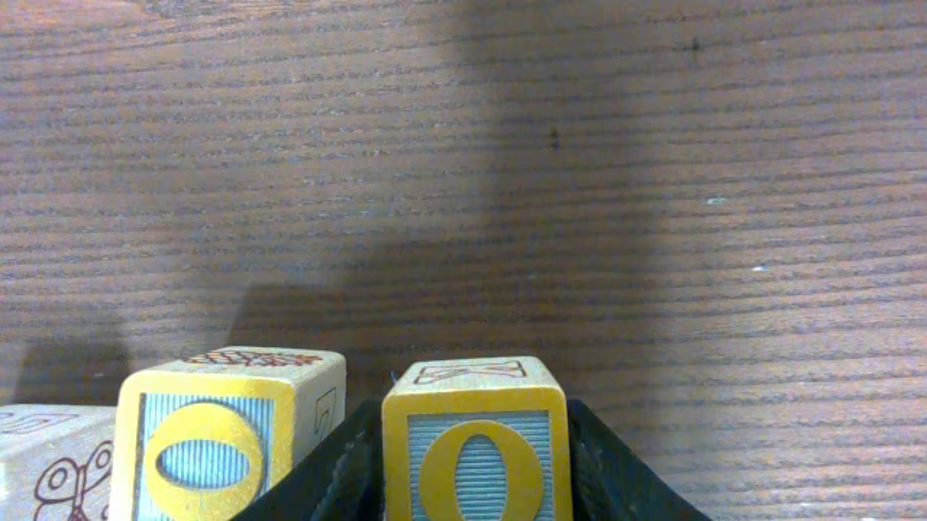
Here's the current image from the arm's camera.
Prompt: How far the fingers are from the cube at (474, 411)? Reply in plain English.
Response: The cube at (474, 411) sits 0.9 inches from the gripper's fingertips.

